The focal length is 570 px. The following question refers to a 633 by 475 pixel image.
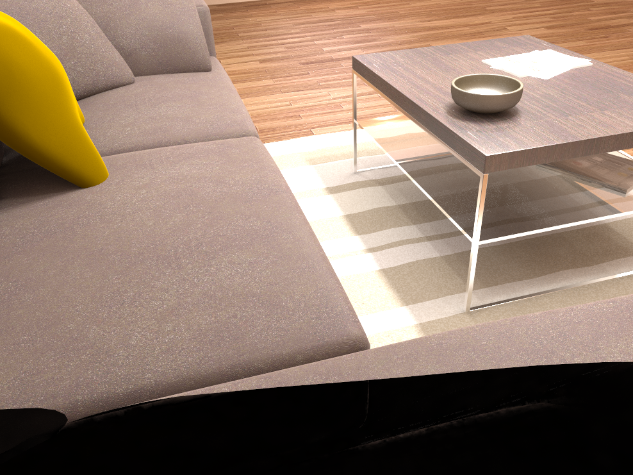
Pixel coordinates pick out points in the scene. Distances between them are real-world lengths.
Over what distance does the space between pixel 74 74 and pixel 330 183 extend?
1.18 m

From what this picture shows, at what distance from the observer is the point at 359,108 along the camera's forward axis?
3.51 meters

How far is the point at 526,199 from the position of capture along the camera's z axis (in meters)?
1.91

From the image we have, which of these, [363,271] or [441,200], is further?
[363,271]

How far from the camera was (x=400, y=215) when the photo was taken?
238cm

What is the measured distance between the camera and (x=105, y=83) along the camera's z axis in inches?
80.6

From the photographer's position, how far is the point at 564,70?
215 centimetres

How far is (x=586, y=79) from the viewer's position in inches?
80.6

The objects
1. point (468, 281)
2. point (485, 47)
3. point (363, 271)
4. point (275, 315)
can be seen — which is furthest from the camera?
point (485, 47)

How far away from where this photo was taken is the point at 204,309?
3.35 feet

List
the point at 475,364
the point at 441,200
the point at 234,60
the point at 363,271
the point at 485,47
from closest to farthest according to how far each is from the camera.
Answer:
the point at 475,364, the point at 441,200, the point at 363,271, the point at 485,47, the point at 234,60

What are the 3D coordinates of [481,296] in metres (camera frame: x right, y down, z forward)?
(0.55, 0.20, 1.89)

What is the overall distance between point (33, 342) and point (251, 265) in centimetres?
41

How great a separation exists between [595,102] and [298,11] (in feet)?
15.9

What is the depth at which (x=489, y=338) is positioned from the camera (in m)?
0.94

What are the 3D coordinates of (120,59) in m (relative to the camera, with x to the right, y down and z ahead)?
(-0.73, -0.66, 2.11)

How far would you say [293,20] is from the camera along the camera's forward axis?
5.77 metres

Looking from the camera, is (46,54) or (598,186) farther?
(598,186)

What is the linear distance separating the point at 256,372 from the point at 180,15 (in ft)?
5.82

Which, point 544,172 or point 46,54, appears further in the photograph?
point 544,172

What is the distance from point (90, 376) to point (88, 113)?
1.26 m

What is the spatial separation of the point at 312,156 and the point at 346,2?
418cm

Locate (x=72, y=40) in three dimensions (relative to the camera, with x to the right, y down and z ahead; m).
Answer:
(-0.82, -0.67, 1.92)
